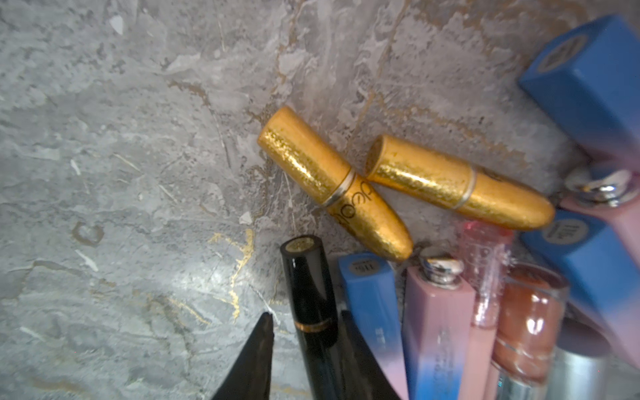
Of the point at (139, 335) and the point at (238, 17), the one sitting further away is the point at (139, 335).
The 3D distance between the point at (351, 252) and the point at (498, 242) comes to 59 millimeters.
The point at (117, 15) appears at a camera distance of 87 millimeters.
